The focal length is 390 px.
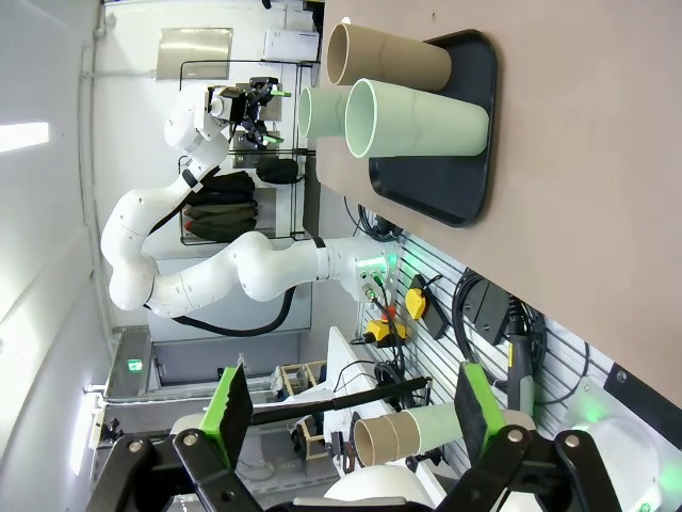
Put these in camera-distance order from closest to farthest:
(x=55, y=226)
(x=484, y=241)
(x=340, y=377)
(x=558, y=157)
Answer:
1. (x=558, y=157)
2. (x=484, y=241)
3. (x=340, y=377)
4. (x=55, y=226)

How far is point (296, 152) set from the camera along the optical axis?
425.0 centimetres

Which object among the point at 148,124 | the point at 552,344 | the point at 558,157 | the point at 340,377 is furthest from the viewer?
the point at 148,124

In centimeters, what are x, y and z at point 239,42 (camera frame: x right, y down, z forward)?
(-116.2, -251.2, 370.9)

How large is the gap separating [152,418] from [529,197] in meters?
3.84

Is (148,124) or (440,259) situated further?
(148,124)

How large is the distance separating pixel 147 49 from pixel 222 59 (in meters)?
0.90

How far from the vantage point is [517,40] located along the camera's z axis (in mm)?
353

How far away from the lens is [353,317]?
3.28 meters

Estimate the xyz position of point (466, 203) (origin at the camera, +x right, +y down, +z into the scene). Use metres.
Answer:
(0.163, -0.082, 0.484)

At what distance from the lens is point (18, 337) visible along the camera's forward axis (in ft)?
6.21

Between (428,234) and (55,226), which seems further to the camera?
(55,226)

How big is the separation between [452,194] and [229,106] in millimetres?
487

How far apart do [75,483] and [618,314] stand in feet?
12.13

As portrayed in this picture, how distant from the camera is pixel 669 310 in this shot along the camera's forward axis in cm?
22.9

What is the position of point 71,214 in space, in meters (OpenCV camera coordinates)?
(-2.720, -0.512, 3.172)

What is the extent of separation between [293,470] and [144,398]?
165.1cm

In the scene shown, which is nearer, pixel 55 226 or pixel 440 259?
pixel 440 259

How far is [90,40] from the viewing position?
3.05m

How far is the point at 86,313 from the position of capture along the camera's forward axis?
3490 millimetres

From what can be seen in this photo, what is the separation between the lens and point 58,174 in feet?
9.08

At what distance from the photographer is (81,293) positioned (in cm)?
336.1

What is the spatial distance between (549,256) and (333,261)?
26.23 inches
